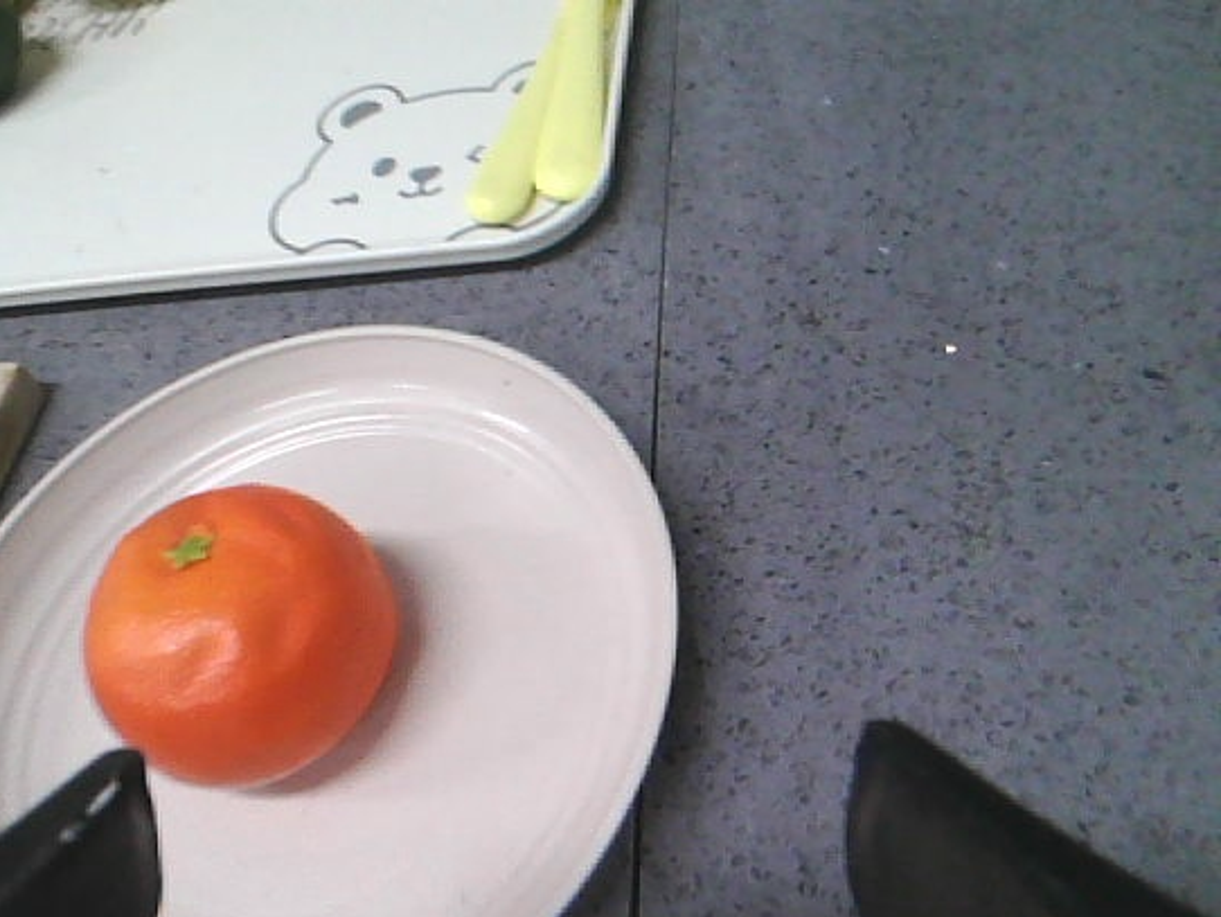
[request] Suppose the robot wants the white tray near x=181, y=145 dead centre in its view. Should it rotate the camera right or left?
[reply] left
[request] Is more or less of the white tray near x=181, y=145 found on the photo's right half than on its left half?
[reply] less
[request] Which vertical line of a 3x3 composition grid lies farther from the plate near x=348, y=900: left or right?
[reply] right
